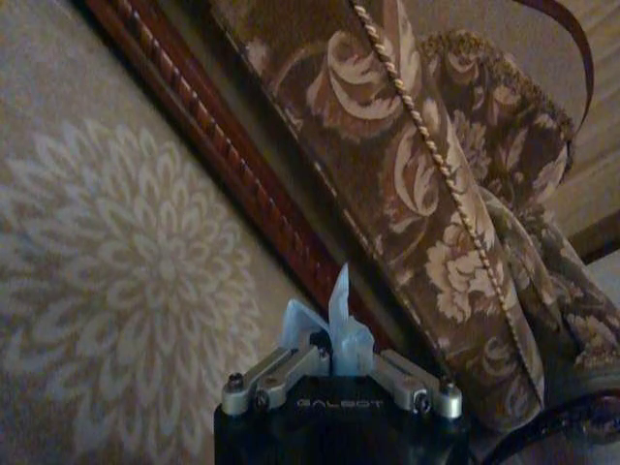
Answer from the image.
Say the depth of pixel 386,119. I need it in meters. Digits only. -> 0.488
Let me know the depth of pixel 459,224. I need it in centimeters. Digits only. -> 58.1
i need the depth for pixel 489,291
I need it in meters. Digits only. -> 0.659
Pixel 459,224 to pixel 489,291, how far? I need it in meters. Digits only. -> 0.163
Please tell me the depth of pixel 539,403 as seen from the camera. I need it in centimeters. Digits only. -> 85.1
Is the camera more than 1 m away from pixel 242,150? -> No.
